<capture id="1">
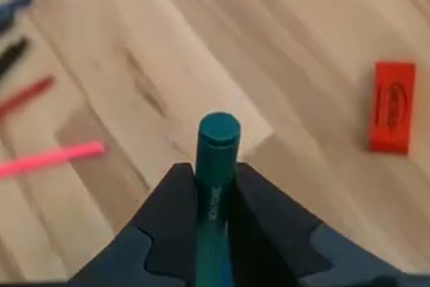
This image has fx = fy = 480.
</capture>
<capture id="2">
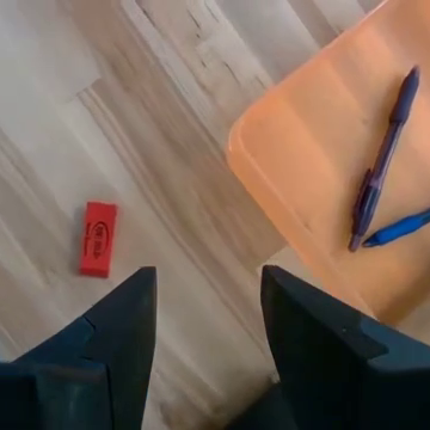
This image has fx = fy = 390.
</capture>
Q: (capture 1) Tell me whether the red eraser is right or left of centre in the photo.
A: right
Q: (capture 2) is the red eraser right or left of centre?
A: left
